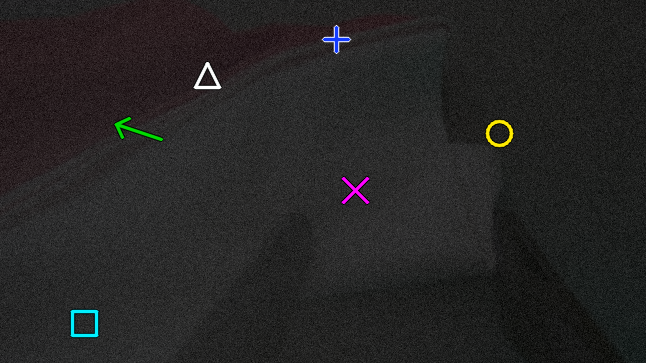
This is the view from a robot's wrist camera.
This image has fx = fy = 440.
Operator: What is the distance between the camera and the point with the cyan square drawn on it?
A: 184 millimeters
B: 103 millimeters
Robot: B
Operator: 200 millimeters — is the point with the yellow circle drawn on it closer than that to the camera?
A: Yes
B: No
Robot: A
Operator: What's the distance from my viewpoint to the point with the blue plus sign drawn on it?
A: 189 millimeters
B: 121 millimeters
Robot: B
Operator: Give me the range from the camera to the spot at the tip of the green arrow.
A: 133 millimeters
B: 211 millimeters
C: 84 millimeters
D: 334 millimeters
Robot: A
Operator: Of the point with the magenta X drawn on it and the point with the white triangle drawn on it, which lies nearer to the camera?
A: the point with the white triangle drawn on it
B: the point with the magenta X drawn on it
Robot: B
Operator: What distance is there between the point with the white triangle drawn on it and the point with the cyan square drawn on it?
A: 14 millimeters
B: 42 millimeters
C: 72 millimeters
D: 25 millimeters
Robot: C
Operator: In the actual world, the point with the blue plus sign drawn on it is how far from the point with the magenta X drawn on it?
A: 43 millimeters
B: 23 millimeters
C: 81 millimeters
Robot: A
